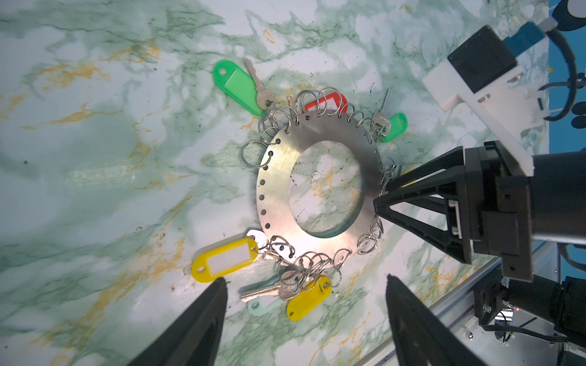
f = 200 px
If a scanner swept across the photo starting from its right edge, which would it reach first, the green tag located at (233, 80) or the red tag located at (332, 97)? The red tag
Which direction, right or left, do you sweep the green tag located at (233, 80) to get it closer to the gripper, as the camera sees it? Right
